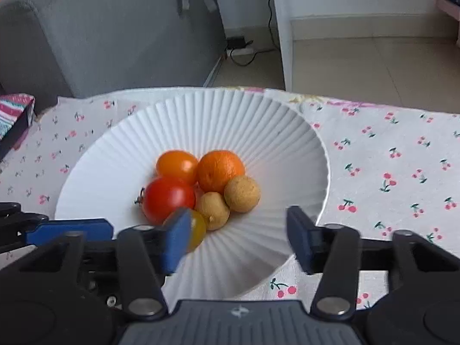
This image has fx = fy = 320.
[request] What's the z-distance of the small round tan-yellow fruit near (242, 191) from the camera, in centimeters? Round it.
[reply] Close to 21 centimeters.
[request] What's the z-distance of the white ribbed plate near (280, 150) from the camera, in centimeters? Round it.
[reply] Close to 24 centimeters.
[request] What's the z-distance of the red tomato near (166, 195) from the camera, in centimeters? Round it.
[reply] Close to 22 centimeters.
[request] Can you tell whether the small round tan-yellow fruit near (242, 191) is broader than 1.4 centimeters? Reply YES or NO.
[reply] YES
